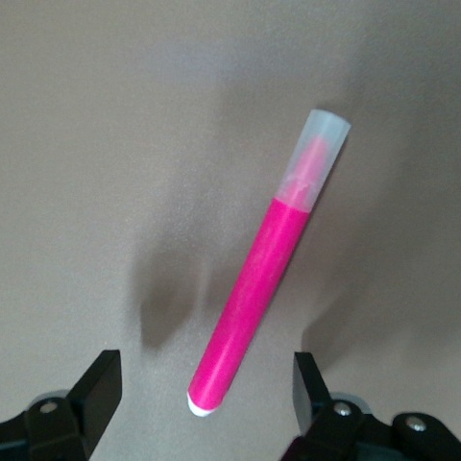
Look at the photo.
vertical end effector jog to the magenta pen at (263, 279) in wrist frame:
43 mm up
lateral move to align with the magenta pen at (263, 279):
22 mm right
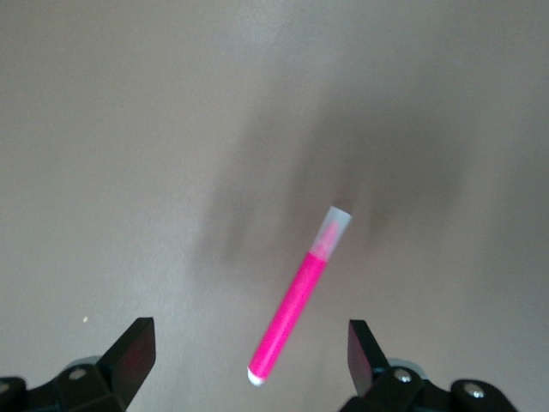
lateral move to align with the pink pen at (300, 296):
28 mm right
